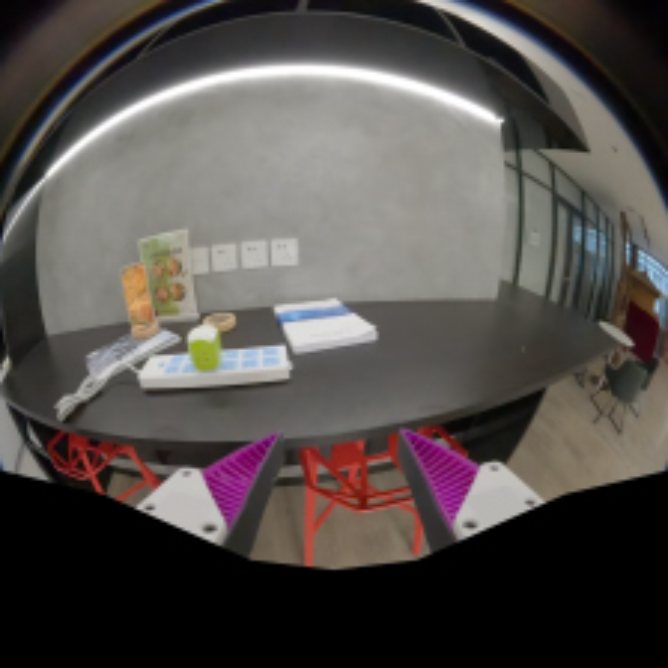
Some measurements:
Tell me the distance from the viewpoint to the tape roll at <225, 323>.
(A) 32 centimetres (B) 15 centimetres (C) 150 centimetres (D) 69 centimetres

D

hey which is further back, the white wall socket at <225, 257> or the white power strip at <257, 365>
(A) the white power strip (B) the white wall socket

B

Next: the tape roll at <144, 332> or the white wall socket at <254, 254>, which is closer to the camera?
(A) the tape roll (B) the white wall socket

A

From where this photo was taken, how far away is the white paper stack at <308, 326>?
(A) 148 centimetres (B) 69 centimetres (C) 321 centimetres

B

